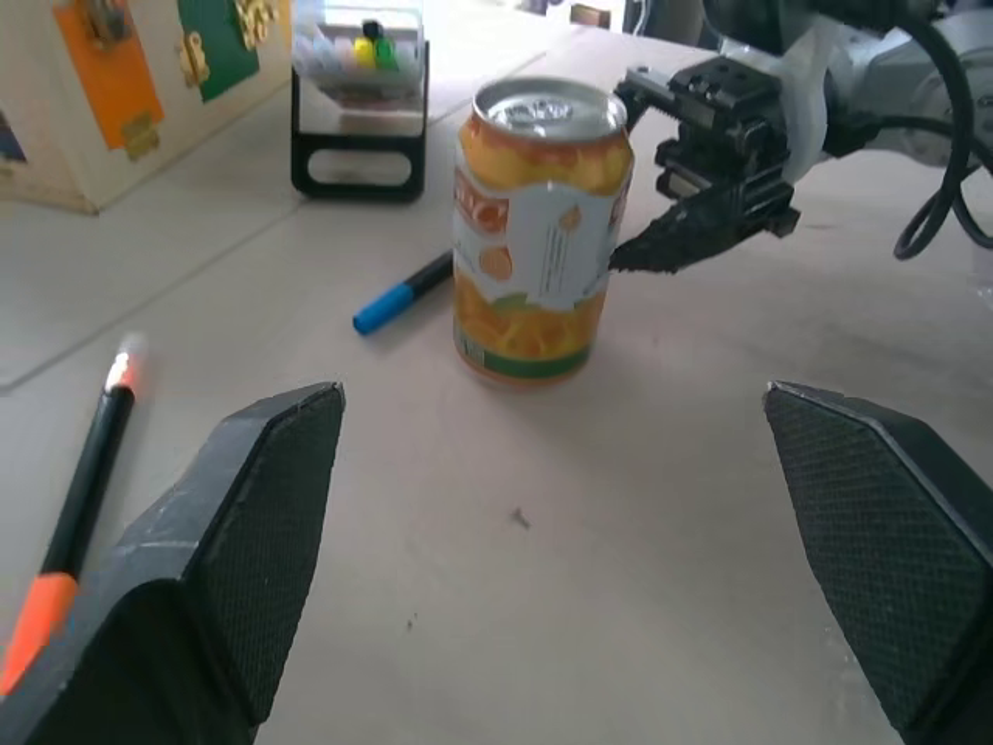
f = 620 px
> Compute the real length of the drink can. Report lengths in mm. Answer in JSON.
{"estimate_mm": 119}
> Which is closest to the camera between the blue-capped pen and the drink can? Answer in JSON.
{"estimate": "drink can"}
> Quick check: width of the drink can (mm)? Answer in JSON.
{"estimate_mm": 61}
